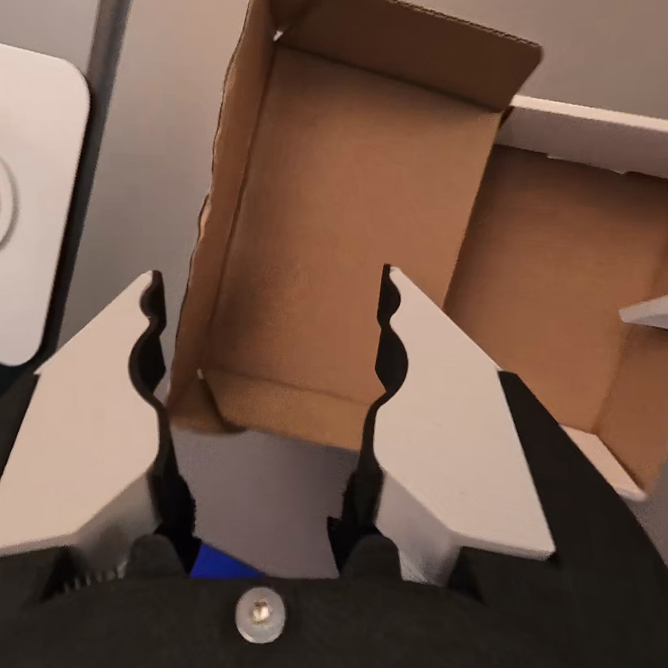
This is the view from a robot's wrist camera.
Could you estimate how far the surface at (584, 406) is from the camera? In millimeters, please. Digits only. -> 262
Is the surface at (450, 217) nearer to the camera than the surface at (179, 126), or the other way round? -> surface at (450, 217)
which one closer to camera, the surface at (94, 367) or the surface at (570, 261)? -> surface at (94, 367)
